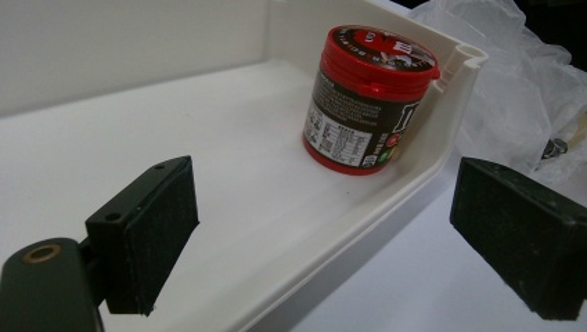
Query: If I'm looking through this camera, how far away is the red can @ column 378, row 72 (centimeters)? Use a full sentence.
Result: The red can @ column 378, row 72 sits 15.3 centimetres from the camera.
Query: Determine the length of the red can @ column 378, row 72. Report lengths in centimeters. Use a full sentence.
Result: Based on the photo, the length of the red can @ column 378, row 72 is estimated at 9.0 centimetres.
Query: What width must the gripper clear to close on the red can @ column 378, row 72 (centimeters)? Use a full sentence.
Result: Measured across, the red can @ column 378, row 72 comes to 6.1 centimetres.
